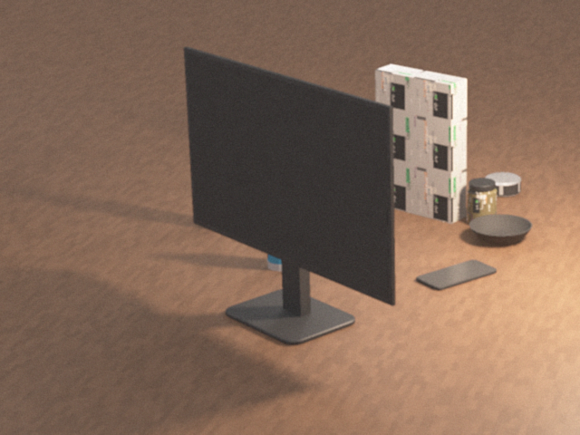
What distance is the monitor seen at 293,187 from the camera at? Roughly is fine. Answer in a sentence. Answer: It's roughly 3.2 meters from the lens.
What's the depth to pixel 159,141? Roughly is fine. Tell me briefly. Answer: About 4.4 meters.
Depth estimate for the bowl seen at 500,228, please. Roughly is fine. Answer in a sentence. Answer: The bowl seen at 500,228 sits about 3.7 meters away.
